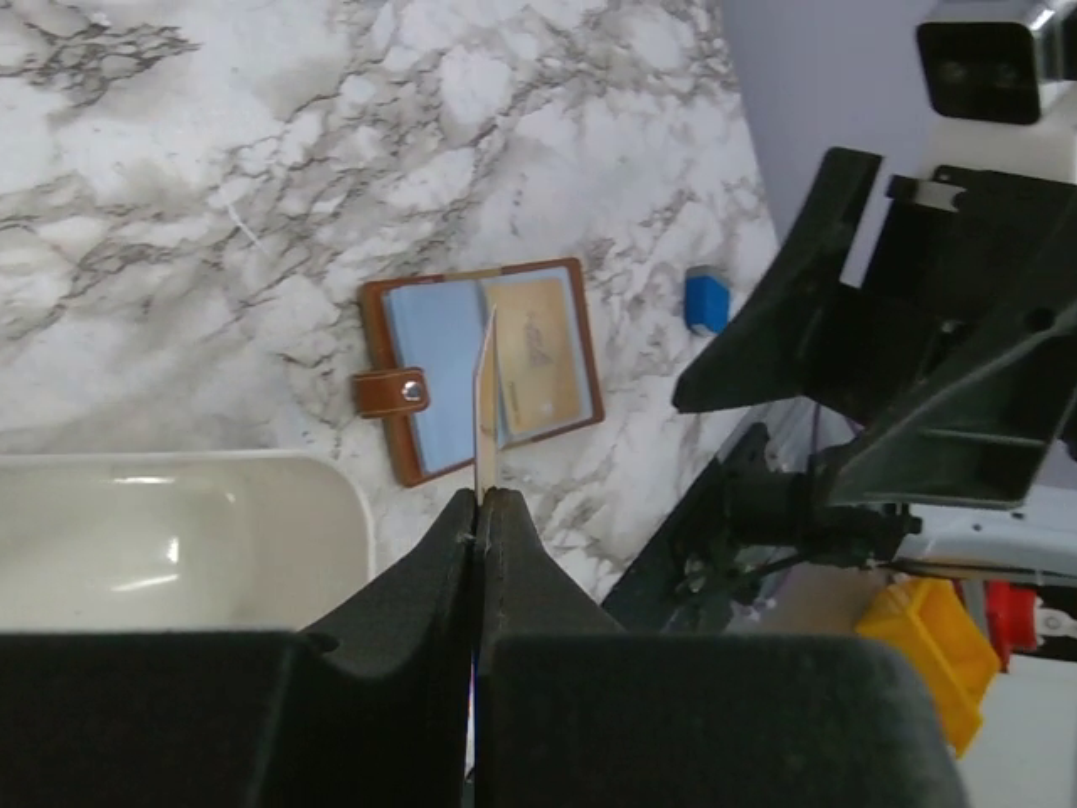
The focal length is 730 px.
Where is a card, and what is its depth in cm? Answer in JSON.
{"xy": [539, 388], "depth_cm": 43.0}
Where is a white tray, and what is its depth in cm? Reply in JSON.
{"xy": [93, 542], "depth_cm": 26.4}
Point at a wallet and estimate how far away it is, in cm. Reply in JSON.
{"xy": [429, 310], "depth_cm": 37.6}
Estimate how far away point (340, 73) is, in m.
0.358
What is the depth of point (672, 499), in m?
0.573
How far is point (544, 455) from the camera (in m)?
0.458
